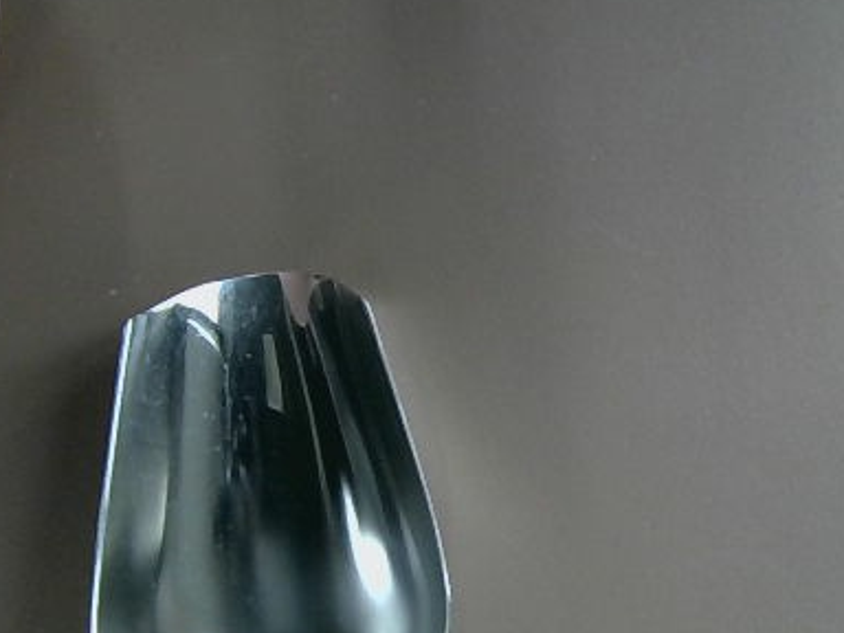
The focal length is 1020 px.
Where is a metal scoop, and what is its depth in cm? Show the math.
Position in the image: (271, 592)
Opposite edges: (93, 603), (447, 603)
Size in pixels = 447 - 93 = 354 px
Physical size ≈ 9.9 cm
Distance = focal length · physical size / size in pixels = 1020 · 9.9 / 354 = 28.5 cm
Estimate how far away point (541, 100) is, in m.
0.311
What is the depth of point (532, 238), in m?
0.313
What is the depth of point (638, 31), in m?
0.311
